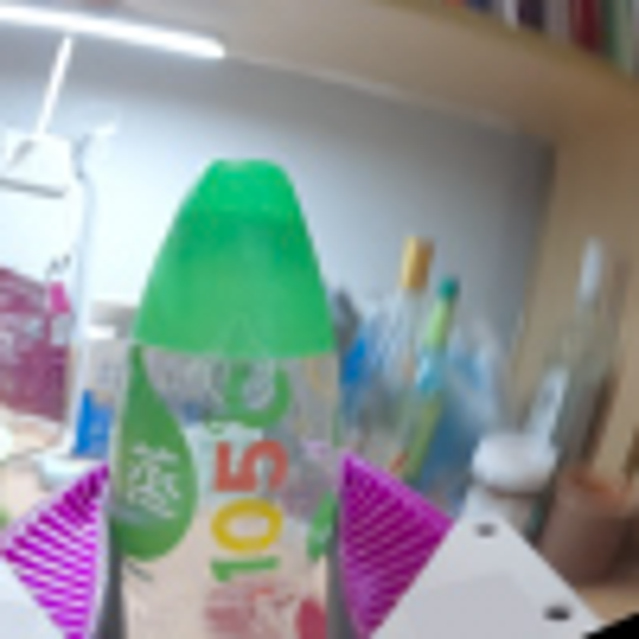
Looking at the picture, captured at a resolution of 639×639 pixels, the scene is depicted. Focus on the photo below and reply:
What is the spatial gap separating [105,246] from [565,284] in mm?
617

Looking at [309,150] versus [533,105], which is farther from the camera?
[309,150]

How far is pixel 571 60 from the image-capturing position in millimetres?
419

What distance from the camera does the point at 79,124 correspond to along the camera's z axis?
69.0cm

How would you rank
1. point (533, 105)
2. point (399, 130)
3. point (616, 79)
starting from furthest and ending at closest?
point (399, 130) > point (533, 105) > point (616, 79)

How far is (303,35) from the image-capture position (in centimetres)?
49.6

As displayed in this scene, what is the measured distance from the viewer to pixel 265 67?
73.3 centimetres

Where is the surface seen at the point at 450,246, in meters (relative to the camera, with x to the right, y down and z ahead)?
(0.203, -0.107, 0.839)

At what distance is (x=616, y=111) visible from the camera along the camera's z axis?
51.1 cm

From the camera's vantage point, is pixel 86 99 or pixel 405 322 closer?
pixel 405 322

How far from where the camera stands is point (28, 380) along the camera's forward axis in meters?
0.53

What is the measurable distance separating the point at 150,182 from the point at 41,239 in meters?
0.17

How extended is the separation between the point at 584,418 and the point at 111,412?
47.9cm

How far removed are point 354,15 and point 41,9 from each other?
27.6 centimetres

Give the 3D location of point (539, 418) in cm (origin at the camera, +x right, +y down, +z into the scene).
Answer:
(23.6, 11.0, 55.5)

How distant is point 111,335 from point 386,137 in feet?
1.65

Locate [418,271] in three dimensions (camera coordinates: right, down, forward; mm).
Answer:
(90, -41, 498)

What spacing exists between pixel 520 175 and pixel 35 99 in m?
0.76

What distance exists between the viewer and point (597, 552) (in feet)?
1.37

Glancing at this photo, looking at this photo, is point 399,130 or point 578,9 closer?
point 578,9

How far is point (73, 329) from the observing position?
53.6cm

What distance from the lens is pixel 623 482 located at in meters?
0.50

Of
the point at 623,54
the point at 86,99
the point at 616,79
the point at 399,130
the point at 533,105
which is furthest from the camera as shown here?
the point at 399,130
